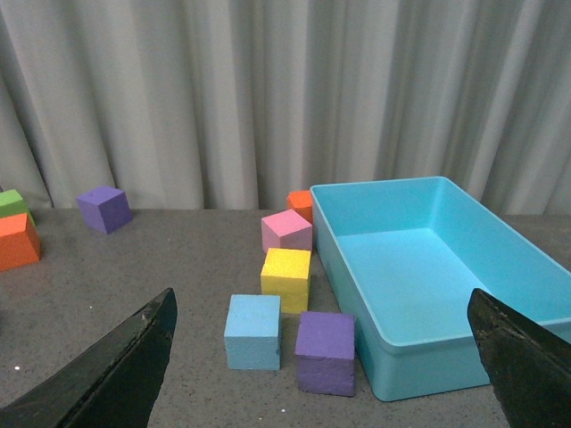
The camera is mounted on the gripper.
the yellow cube forward separation from the fingertips along the gripper's axis (centimetres): 25.9
lateral correction for the yellow cube (centimetres; use signs: + is left): +0.8
